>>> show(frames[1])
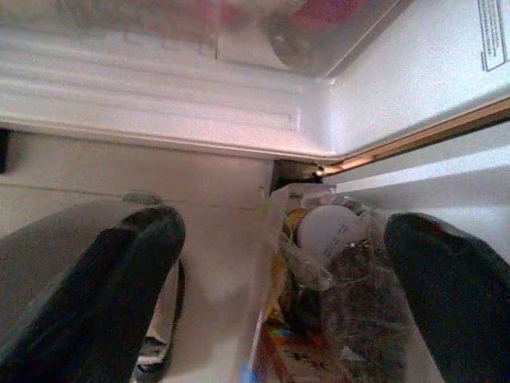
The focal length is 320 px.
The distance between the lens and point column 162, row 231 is 89 millimeters.
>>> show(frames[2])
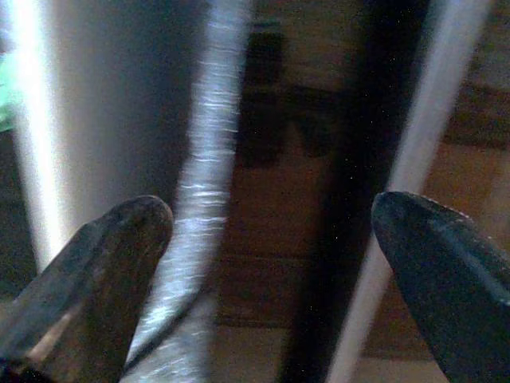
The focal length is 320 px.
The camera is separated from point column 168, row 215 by 102 millimeters.
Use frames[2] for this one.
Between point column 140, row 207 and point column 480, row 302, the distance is 77 millimeters.
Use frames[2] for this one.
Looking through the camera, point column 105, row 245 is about 66 millimeters away.
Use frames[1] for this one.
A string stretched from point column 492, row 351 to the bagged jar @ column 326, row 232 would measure 275 millimeters.
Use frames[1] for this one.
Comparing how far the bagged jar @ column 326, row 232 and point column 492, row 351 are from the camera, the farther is the bagged jar @ column 326, row 232.
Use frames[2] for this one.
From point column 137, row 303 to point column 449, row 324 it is 69 millimeters.
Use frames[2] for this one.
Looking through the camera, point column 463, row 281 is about 61 millimeters away.
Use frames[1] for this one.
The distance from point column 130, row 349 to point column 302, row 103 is 444 millimeters.
